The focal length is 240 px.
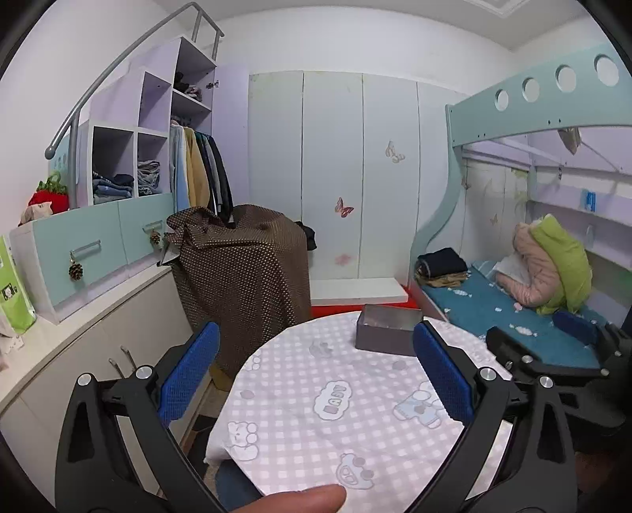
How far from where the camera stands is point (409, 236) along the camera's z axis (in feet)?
5.25

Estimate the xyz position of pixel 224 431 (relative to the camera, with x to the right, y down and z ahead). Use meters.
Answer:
(-0.145, 0.278, 0.282)

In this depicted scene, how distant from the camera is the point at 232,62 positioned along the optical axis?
1247 millimetres

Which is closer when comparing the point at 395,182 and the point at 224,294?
the point at 224,294

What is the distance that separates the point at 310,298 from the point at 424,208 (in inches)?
38.68

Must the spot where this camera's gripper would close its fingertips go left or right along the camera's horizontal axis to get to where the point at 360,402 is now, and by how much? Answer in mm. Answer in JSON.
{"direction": "right", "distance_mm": 74}

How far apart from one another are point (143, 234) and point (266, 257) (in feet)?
1.71

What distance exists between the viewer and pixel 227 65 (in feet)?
3.90

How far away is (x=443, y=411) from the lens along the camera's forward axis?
0.987ft

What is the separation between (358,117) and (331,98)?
0.22m

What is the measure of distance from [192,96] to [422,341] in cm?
159.5

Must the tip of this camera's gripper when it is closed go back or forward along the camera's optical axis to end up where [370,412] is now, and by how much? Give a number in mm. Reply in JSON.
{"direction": "forward", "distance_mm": 197}

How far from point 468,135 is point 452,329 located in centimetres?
125.4

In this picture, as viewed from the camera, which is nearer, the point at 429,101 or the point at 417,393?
the point at 417,393

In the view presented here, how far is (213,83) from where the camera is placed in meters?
1.22

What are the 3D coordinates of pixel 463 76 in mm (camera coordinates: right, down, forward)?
(1131, -1373, 1229)

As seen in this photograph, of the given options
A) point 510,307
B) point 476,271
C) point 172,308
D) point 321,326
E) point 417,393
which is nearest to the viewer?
point 417,393

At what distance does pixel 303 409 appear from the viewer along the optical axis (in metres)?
0.34

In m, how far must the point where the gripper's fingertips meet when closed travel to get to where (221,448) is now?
0.31

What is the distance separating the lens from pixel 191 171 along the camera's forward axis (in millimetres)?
1019

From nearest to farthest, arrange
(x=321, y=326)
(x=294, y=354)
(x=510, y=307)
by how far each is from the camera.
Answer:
(x=294, y=354), (x=321, y=326), (x=510, y=307)

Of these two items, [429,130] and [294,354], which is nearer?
[294,354]

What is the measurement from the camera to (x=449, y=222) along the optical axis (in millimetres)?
1546

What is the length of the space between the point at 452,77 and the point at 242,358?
226.1 centimetres

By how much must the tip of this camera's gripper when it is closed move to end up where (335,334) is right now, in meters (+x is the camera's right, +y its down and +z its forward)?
(0.045, 0.158, 0.430)

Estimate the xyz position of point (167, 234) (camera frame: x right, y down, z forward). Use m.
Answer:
(-0.606, -0.078, 0.848)

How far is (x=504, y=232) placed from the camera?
5.039 feet
